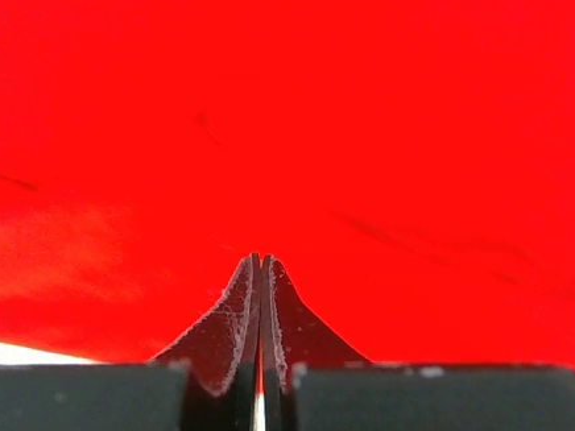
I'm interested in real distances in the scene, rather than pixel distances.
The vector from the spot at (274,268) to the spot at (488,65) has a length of 4.2 inches.
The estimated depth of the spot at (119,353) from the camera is 8.6 inches.
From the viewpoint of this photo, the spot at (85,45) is 7.7 inches away.
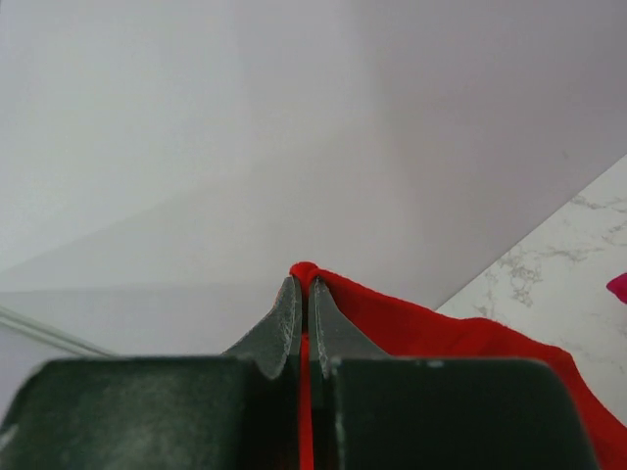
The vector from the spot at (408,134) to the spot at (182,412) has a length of 25.4 inches.
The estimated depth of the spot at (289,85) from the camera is 23.1 inches.
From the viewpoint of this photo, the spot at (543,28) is 21.1 inches away.
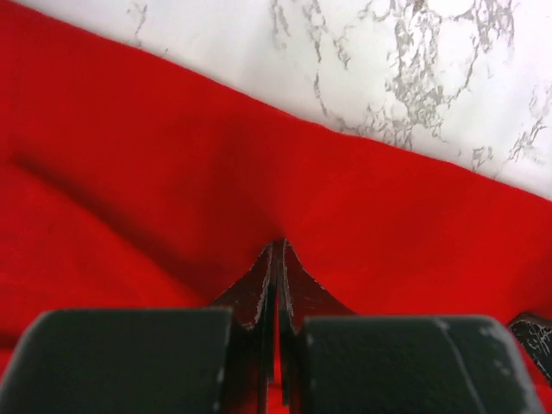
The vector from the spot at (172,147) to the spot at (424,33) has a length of 4.6 inches.
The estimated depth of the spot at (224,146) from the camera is 5.2 inches.
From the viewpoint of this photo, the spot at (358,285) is 6.4 inches away.
